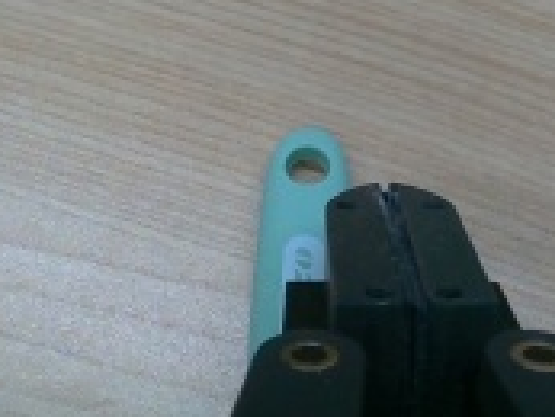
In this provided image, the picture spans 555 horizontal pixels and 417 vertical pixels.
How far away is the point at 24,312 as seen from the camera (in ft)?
0.404

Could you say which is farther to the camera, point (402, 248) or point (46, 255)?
point (46, 255)

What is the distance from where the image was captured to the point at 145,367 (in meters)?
0.119

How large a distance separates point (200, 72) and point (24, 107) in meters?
0.035

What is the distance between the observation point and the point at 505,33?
141 mm

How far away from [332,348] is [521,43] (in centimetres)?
9.4

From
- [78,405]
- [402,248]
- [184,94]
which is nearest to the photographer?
[402,248]

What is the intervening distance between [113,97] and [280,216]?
5.1cm

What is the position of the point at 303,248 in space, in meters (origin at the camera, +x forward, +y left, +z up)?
(0.098, -0.004, -0.006)

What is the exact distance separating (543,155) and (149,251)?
0.076 m

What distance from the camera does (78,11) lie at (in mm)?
147

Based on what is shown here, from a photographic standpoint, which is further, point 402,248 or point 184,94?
point 184,94

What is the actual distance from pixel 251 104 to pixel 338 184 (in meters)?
0.037

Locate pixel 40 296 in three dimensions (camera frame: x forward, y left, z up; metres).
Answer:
(0.124, 0.041, -0.015)

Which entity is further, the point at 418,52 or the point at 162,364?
the point at 418,52

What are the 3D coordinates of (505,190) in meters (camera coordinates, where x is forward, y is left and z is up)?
(0.127, -0.043, 0.003)

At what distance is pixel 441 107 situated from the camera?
5.31 inches

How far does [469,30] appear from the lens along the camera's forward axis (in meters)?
0.141

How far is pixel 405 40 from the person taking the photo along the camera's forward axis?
14.1 centimetres

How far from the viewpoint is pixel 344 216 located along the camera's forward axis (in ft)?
0.311

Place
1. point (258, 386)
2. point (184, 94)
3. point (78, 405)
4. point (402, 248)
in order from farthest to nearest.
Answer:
point (184, 94) > point (78, 405) > point (402, 248) > point (258, 386)

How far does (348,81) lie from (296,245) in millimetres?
51

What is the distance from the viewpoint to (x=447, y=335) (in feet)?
0.247
